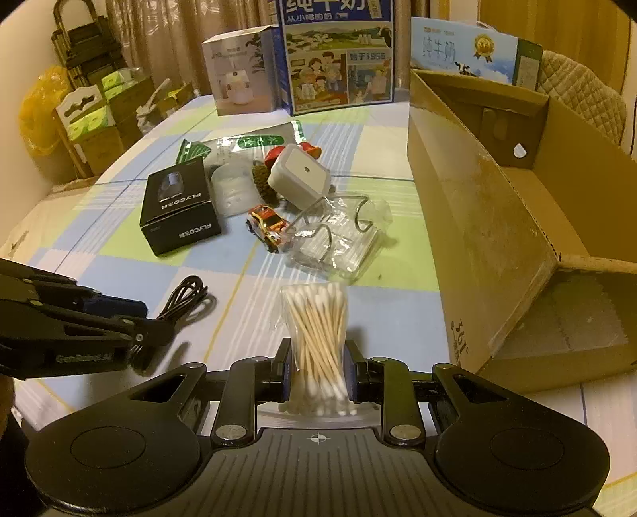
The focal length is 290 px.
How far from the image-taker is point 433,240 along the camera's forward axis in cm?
25.4

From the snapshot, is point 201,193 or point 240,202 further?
point 240,202

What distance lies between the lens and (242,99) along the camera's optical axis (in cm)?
52.8

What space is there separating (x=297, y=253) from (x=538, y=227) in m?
0.197

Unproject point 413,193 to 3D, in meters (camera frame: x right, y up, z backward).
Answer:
(0.112, 0.094, -0.326)

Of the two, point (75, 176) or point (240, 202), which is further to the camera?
point (75, 176)

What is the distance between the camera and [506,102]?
28.6cm

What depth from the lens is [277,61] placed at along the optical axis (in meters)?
0.458

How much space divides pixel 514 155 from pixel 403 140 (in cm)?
17.7

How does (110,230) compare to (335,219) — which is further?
(110,230)

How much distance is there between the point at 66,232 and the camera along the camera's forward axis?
352 mm

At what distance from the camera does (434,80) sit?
0.954ft

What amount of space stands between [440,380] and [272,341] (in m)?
0.153

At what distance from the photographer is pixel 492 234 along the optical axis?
4.89 inches

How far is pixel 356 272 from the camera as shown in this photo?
25.1 cm

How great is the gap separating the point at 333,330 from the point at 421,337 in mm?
94

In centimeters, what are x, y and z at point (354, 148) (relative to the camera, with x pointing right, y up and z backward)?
(5.4, 18.6, -40.7)
